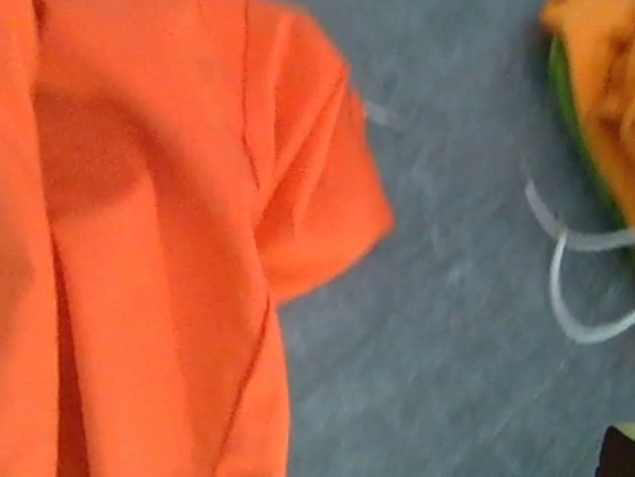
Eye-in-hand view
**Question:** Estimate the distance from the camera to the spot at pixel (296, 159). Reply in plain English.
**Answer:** 365 mm or so.

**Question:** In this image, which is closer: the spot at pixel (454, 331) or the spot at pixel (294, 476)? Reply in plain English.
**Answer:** The closer one is the spot at pixel (294, 476).

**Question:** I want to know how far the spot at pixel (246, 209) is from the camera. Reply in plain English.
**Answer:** Around 300 mm.

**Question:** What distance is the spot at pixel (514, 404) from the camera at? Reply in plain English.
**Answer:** About 450 mm from the camera.

